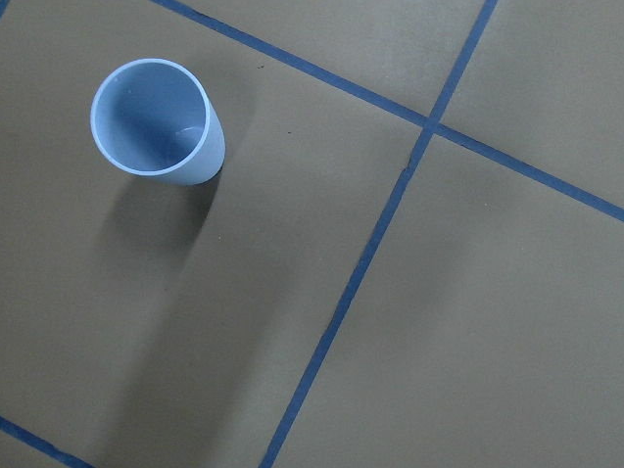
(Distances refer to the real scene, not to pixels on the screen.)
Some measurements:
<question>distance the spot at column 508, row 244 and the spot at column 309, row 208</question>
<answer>18 cm</answer>
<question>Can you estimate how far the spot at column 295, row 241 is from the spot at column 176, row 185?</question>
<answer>12 cm</answer>
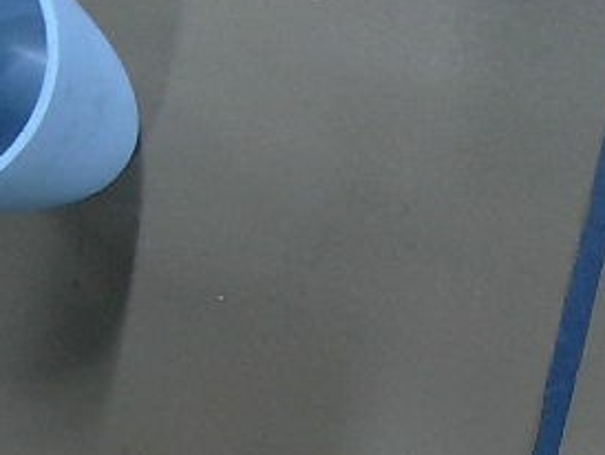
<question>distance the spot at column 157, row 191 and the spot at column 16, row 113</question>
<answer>5 cm</answer>
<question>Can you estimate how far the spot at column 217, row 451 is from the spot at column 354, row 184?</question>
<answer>11 cm</answer>
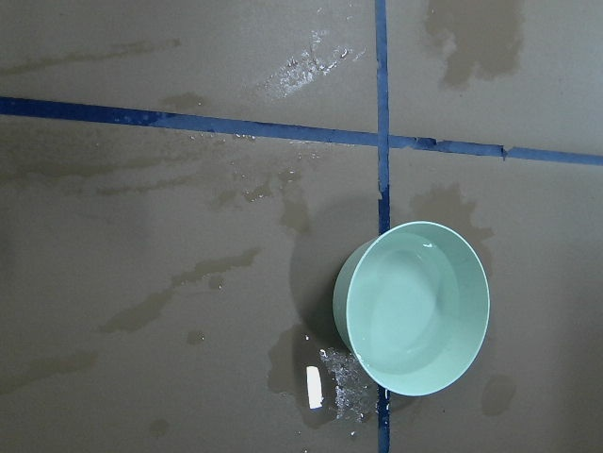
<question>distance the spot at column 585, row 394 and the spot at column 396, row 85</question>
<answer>35 cm</answer>
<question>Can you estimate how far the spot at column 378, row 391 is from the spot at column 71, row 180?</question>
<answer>26 cm</answer>
